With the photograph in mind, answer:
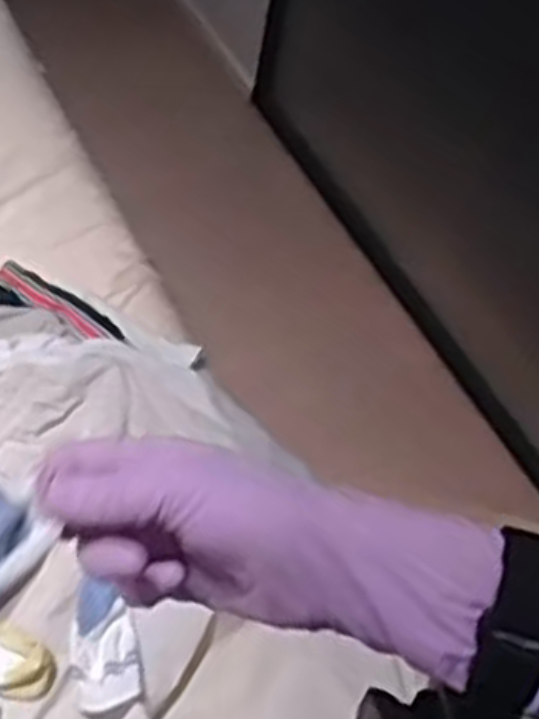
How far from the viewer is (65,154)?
1196mm

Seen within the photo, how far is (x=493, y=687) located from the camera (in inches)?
16.37

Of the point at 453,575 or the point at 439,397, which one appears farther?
the point at 439,397

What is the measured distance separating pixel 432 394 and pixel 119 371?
0.943 meters

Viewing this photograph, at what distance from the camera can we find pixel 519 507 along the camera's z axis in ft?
5.697

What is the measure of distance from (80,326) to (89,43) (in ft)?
4.549

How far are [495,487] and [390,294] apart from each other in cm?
34.8

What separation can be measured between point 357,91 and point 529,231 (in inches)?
14.53

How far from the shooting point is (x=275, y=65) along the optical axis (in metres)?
1.908

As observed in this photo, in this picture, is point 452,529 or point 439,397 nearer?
point 452,529

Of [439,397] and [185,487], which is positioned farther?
[439,397]

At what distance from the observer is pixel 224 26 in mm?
2029

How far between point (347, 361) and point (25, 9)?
3.627ft

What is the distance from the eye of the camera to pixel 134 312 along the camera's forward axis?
107.7 centimetres

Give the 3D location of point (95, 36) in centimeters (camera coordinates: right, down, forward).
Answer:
(-37.4, -70.4, 220.8)

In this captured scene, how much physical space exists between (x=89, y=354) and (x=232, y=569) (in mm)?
551

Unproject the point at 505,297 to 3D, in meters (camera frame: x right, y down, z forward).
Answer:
(0.379, -0.107, 1.789)

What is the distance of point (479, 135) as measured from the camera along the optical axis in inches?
68.94

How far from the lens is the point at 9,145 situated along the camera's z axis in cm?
117.3

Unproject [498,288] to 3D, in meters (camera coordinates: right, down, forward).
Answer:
(0.368, -0.122, 1.790)

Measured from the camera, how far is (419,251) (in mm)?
1818
